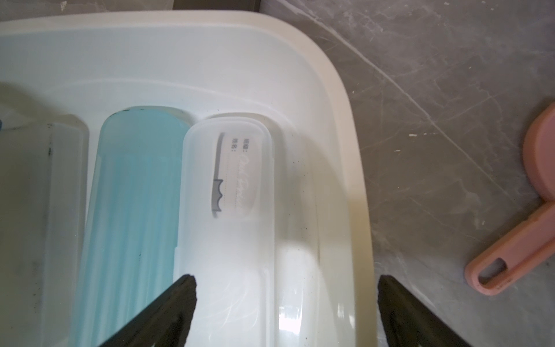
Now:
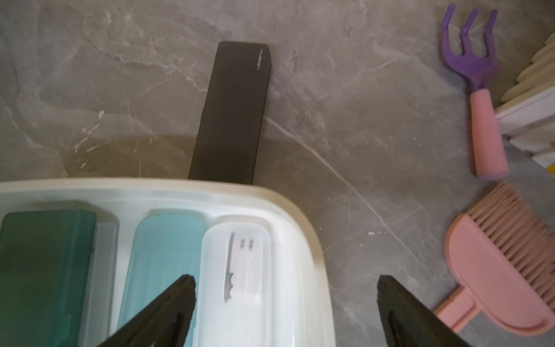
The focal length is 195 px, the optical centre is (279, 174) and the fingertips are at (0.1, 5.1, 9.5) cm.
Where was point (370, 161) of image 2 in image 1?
[414, 39]
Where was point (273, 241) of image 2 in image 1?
[275, 141]
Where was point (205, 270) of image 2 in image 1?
[188, 176]
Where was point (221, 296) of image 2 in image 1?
[208, 209]
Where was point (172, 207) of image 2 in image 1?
[147, 104]
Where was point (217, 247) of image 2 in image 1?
[202, 148]
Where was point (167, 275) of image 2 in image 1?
[141, 185]
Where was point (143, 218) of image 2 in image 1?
[111, 114]
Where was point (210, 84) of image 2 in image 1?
out of view
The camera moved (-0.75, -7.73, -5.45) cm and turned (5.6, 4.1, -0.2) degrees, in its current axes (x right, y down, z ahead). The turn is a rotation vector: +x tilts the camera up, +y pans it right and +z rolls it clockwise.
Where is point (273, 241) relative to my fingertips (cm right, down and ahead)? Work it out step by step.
Match in image 1: (275, 141)
Lens distortion: small, but non-square pixels can throw off triangulation
Depth by eye: about 21.8 cm
Right of the camera: about -0.7 cm
Down from the camera: about 7.0 cm
Offset = (right, down, depth) - fingertips = (-0.7, 7.0, 21.8) - (0.1, 5.1, 9.5) = (-0.8, 1.9, 12.3) cm
Between the fingers? no
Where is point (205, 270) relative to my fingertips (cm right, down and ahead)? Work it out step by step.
Match in image 1: (188, 176)
Lens distortion: small, but non-square pixels can throw off triangulation
Depth by eye: about 20.8 cm
Right of the camera: about -7.9 cm
Down from the camera: about 9.6 cm
Offset = (right, down, depth) - fingertips = (-7.9, 9.6, 20.8) - (0.1, 5.1, 9.5) = (-8.0, 4.5, 11.3) cm
Between the fingers? no
